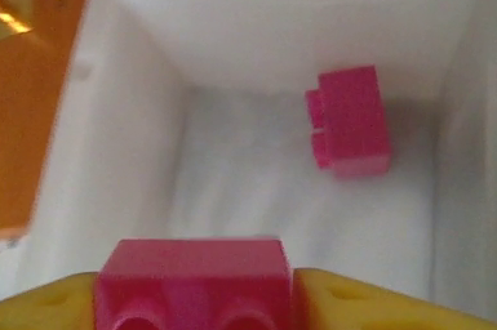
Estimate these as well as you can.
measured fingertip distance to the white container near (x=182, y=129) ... 0.12 m.
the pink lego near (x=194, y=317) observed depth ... 0.08 m.
